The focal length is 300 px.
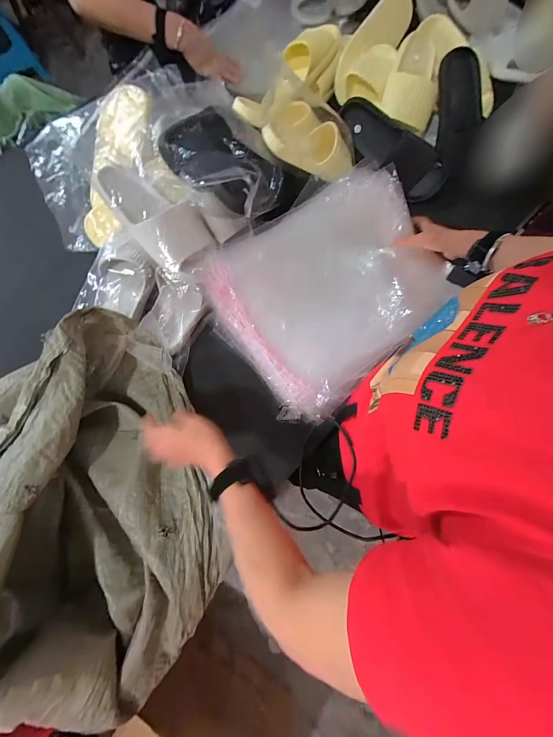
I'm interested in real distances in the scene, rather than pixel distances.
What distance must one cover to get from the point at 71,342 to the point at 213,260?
26.1cm

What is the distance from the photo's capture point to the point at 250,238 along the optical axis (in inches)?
21.95

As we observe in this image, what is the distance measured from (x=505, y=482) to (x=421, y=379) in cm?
8.8

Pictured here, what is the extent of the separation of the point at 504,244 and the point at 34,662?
0.85 m

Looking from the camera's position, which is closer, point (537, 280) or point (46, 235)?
point (537, 280)

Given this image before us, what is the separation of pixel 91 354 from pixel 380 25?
3.189 ft

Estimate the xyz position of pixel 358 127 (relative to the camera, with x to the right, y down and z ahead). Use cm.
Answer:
(17.7, -52.0, 62.8)

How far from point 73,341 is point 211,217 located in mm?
317

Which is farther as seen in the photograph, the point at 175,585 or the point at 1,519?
the point at 175,585

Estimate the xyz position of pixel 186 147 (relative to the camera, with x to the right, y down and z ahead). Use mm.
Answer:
(-156, -384, 510)

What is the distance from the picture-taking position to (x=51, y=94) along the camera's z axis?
42.85 inches

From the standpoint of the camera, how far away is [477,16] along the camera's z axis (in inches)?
26.56

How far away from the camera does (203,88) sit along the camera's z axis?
0.55 m

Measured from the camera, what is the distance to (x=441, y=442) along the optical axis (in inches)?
7.34

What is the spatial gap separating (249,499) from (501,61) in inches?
39.90

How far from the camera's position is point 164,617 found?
1.632 ft

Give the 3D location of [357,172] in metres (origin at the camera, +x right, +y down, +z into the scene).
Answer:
(0.150, -0.363, 0.539)

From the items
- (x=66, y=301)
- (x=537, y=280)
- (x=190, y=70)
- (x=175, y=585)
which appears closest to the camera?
(x=537, y=280)

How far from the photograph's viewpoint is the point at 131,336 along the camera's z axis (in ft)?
1.78

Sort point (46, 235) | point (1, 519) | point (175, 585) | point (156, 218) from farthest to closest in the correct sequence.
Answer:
point (46, 235)
point (156, 218)
point (175, 585)
point (1, 519)

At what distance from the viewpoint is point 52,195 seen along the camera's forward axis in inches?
24.34

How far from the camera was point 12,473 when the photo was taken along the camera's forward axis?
1.360ft
